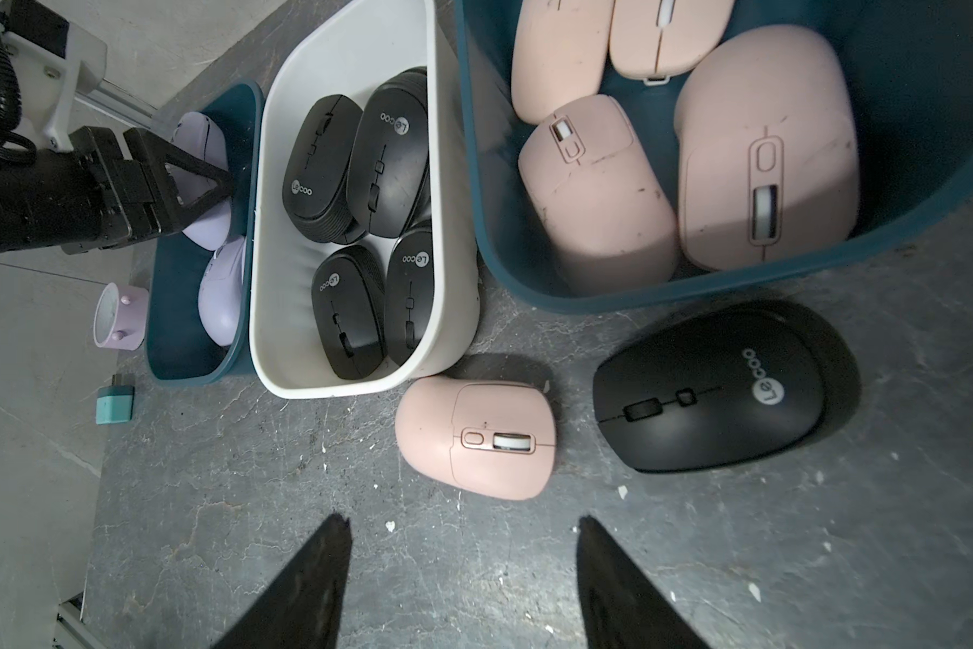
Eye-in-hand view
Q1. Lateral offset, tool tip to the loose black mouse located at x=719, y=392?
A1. Right 10.1 centimetres.

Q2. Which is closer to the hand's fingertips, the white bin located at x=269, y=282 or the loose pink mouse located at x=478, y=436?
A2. The loose pink mouse.

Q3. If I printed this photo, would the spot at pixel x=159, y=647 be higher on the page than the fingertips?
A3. No.

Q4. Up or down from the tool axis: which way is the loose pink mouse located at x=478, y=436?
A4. Down.

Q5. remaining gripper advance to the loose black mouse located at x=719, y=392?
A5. 5.8 centimetres.

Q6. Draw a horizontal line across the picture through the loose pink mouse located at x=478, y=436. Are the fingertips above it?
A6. No.

